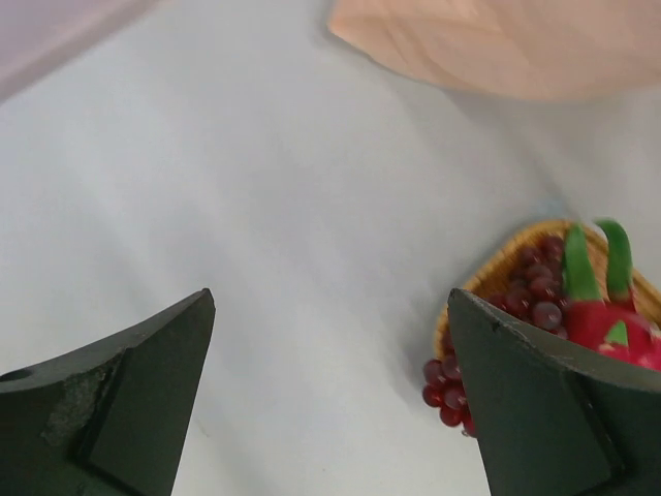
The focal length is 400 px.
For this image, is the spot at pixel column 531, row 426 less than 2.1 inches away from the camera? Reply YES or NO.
NO
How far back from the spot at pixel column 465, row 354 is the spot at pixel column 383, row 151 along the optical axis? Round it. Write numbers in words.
Eleven inches
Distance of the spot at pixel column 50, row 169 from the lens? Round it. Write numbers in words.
Sixteen inches
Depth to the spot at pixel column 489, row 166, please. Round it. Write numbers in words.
Sixteen inches
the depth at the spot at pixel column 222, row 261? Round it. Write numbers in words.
Fifteen inches
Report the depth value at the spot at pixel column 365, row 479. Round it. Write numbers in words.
Fifteen inches
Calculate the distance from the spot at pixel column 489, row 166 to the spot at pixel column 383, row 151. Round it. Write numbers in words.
Four inches
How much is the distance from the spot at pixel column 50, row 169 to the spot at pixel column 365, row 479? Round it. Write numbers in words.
Seventeen inches
